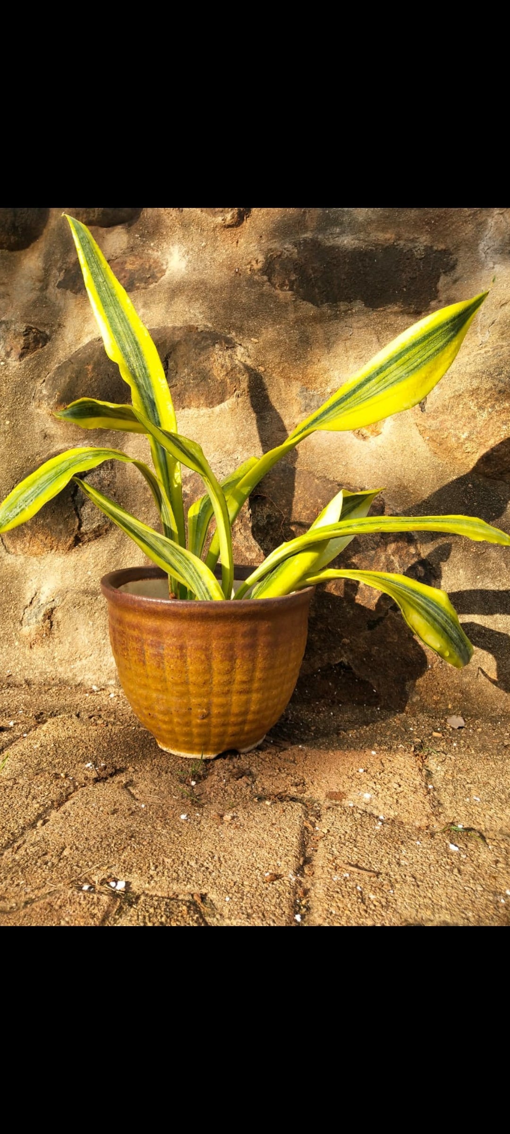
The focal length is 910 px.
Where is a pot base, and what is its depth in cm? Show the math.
Position in the image: (208, 753)
Edges: (162, 751), (258, 747)
Apparent size = √((258 - 162)² + (751 - 747)²) = 96 px
Actual size ≈ 9.4 cm
Distance = focal length · actual size / apparent size = 910 · 9.4 / 96 = 89.1 cm
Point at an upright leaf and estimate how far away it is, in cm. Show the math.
Position in the image: (131, 355)
Edges: (72, 217), (182, 541)
Apparent size = √((182 - 72)² + (541 - 217)²) = 342 px
Actual size ≈ 34.3 cm
Distance = focal length · actual size / apparent size = 910 · 34.3 / 342 = 91.3 cm
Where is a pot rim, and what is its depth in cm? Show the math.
Position in the image: (191, 605)
Edges: (100, 584), (306, 602)
Apparent size = √((306 - 100)² + (602 - 584)²) = 207 px
Actual size ≈ 19.4 cm
Distance = focal length · actual size / apparent size = 910 · 19.4 / 207 = 85.3 cm
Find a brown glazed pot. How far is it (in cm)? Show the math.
Position in the image: (205, 662)
Edges: (110, 626), (292, 694)
Apparent size = √((292 - 110)² + (694 - 626)²) = 194 px
Actual size ≈ 18.1 cm
Distance = focal length · actual size / apparent size = 910 · 18.1 / 194 = 84.9 cm
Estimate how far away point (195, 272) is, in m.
1.107
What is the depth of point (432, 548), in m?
1.043
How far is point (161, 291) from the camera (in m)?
1.112
